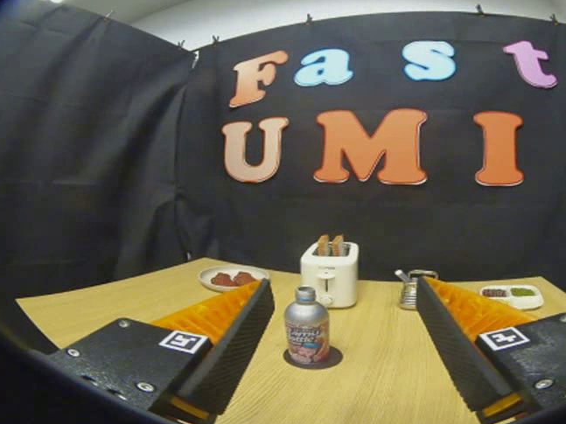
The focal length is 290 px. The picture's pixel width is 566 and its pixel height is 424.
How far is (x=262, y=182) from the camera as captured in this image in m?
1.063

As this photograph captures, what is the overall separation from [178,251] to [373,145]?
36.85 inches

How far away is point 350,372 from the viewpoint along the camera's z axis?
40.7cm

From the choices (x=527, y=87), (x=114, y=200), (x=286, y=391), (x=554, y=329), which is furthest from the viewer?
(x=114, y=200)

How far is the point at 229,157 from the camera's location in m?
1.121

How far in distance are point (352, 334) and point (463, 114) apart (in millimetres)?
800

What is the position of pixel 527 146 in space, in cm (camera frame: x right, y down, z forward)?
(76.0, -22.2, 63.7)

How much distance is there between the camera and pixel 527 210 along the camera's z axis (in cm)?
65.8

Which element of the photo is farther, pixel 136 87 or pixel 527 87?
pixel 136 87

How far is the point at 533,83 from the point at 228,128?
1.186m

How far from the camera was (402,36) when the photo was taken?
0.773 metres

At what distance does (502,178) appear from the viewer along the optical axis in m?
0.690

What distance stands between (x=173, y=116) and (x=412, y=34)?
3.521 ft

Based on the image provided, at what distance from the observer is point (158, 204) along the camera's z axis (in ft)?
3.717

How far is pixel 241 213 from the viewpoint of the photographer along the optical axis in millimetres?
1116

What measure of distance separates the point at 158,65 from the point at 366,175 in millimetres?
1080

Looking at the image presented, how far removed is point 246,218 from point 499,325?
41.41 inches

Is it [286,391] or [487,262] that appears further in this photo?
[487,262]

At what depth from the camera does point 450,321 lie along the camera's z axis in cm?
9.4

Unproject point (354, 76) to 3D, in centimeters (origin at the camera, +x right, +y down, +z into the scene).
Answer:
(23.5, -54.1, 87.0)

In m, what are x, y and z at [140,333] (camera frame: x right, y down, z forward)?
(-0.054, 0.051, 0.087)

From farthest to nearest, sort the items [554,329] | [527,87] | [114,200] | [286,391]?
[114,200] > [527,87] > [286,391] > [554,329]

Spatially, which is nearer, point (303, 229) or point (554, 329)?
point (554, 329)
